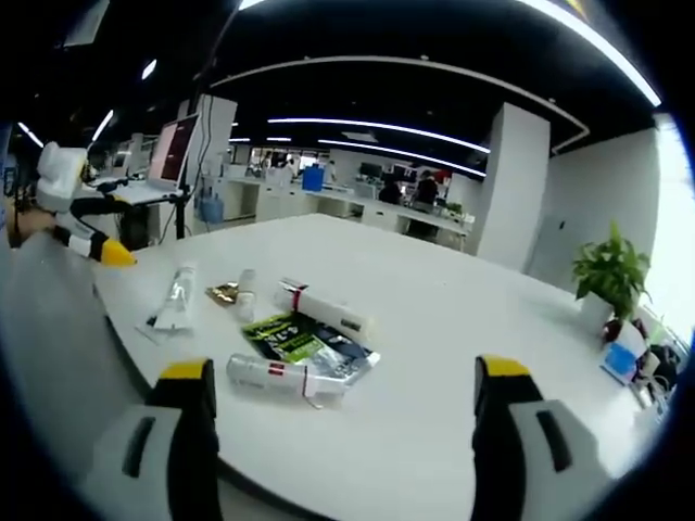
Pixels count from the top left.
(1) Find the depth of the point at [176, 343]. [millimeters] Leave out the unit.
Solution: 216
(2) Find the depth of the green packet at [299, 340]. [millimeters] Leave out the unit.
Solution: 281
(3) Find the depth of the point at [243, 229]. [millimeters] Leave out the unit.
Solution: 732
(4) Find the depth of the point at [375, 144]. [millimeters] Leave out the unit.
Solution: 4952
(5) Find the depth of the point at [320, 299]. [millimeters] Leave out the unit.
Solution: 335
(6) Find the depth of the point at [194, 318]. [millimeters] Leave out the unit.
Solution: 272
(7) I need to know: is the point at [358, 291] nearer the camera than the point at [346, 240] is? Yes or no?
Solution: Yes.
